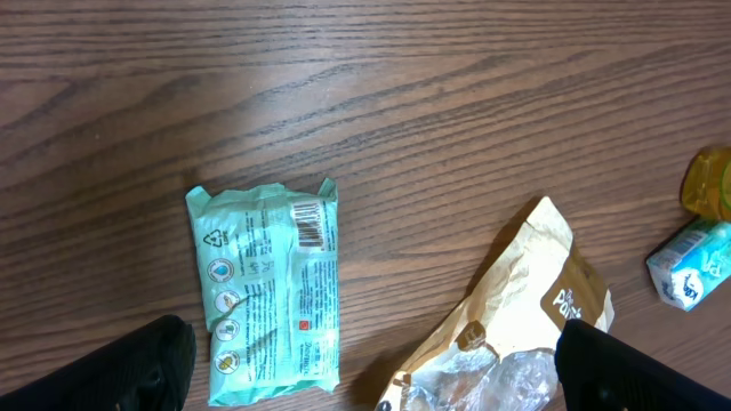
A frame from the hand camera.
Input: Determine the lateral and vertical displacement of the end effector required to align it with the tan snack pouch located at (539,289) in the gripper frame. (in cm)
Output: 12.0 to the right and 9.1 down
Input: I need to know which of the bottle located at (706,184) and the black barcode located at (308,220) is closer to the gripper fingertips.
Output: black barcode
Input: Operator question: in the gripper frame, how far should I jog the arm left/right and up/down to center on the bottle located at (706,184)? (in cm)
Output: 28.2 to the right and 4.5 down
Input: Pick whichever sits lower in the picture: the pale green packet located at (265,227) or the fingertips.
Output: the fingertips
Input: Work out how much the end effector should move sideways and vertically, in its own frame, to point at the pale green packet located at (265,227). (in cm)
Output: 5.2 to the left and 2.3 down
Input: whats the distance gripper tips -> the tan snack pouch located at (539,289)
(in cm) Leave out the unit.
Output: 20.1
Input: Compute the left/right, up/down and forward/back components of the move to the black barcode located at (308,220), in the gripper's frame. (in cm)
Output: 3.0 to the left, 2.3 down and 10.6 forward
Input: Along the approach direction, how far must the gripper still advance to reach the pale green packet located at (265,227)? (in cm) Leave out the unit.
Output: 9.7
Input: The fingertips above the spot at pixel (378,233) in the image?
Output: no
